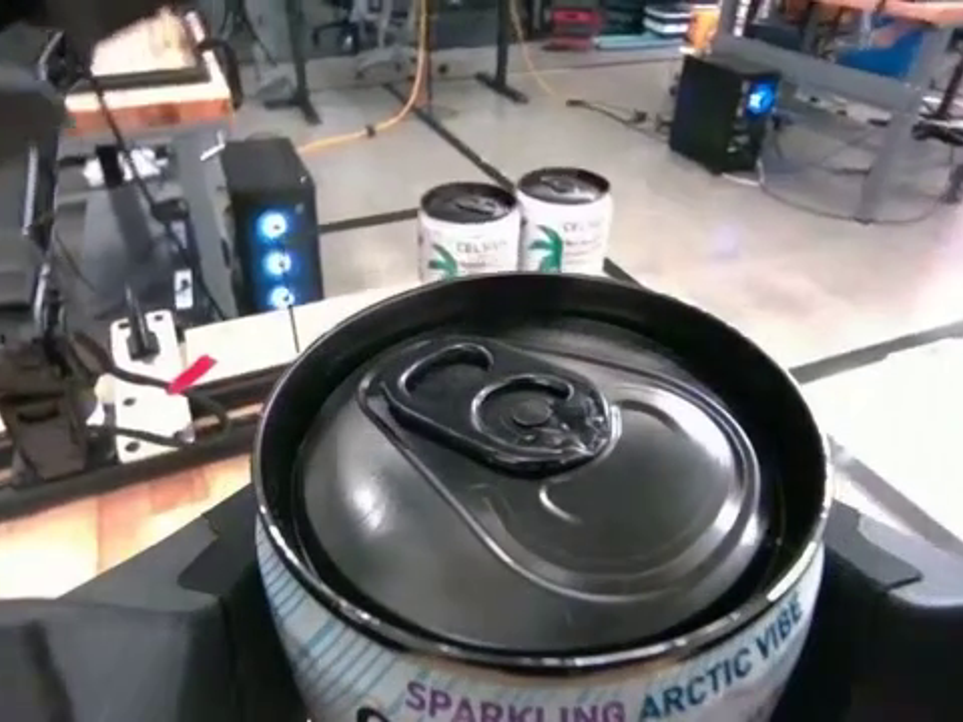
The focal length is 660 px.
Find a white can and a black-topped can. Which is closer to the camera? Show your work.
White can: pixel (566, 201), depth: about 37.2 cm
Black-topped can: pixel (542, 488), depth: about 6.7 cm
Comparison: 6.7 < 37.2
Answer: black-topped can
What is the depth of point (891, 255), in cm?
250.8
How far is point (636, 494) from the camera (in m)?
0.065
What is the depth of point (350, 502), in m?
0.072
